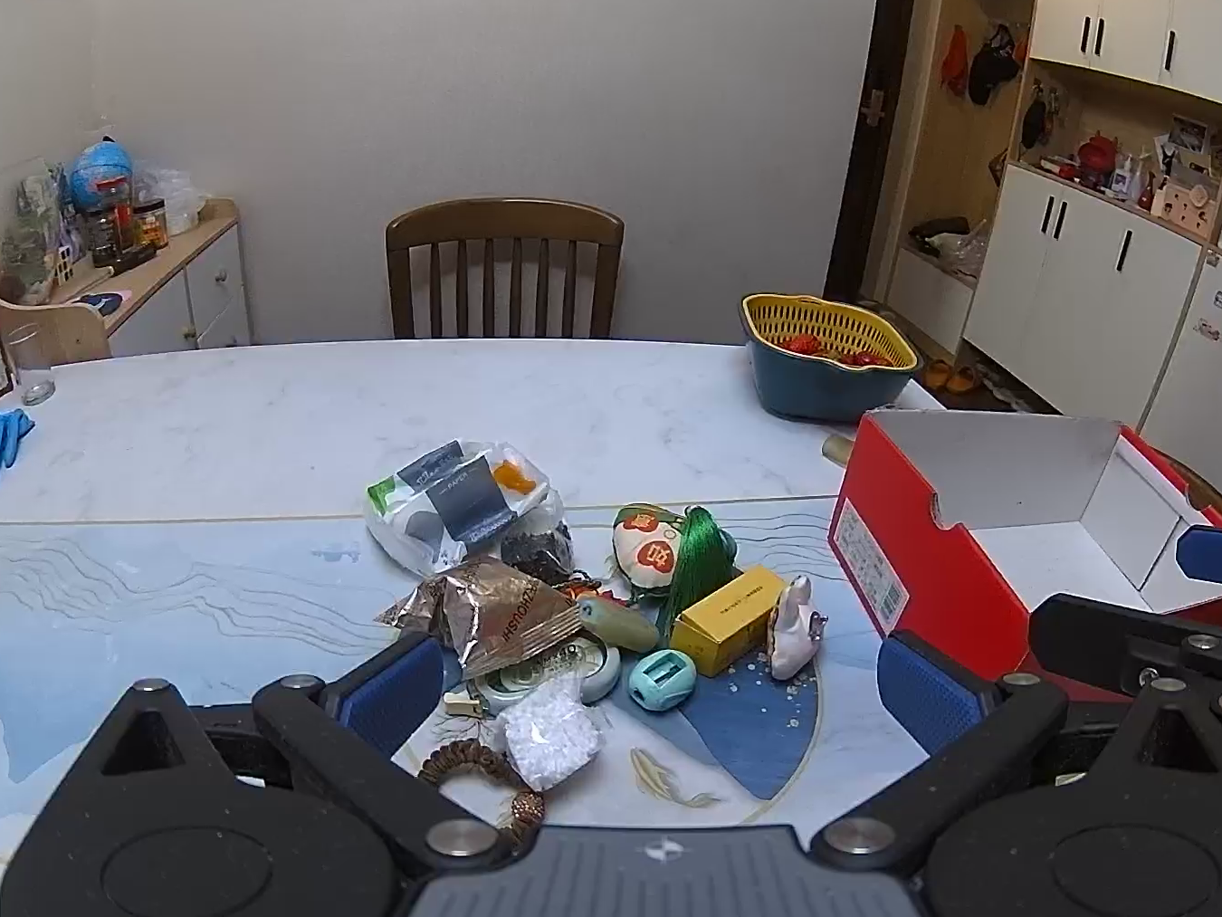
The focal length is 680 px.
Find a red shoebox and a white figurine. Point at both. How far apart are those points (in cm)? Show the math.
Red shoebox: pixel (930, 542), depth: about 36.9 cm
White figurine: pixel (796, 618), depth: about 37.4 cm
Offset across the image: about 9.0 cm
Depth offset = 37.4 - 36.9 = 0.5 cm
Distance = sqrt(offset across the image^2 + depth offset^2) = sqrt(9.0^2 + 0.5^2) = 9.0 cm
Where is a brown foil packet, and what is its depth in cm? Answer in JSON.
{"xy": [497, 611], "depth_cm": 34.3}
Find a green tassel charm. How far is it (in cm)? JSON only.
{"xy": [695, 552], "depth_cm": 41.4}
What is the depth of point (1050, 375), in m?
2.236
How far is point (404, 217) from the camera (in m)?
1.126
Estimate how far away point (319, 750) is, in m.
0.073
